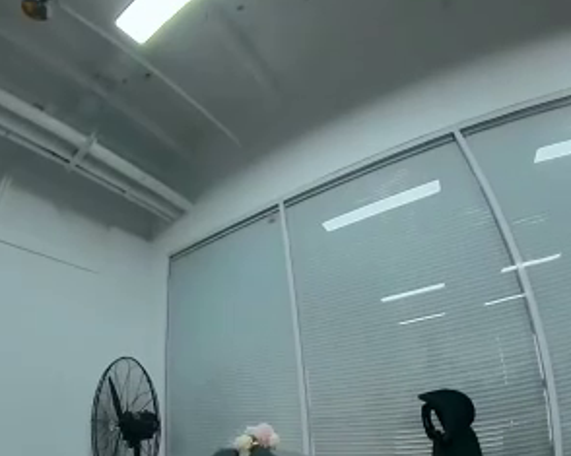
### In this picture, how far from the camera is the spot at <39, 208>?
70.1in

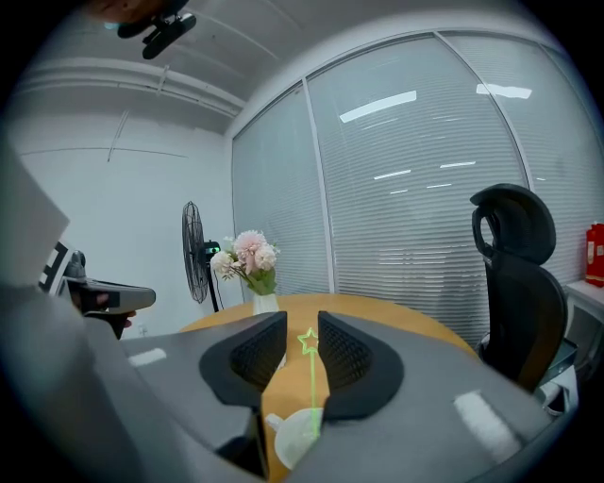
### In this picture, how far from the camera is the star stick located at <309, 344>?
15.6in

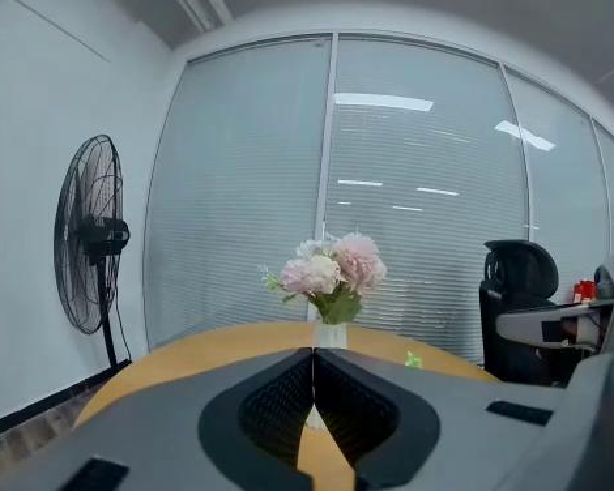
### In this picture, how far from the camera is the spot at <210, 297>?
38.8in

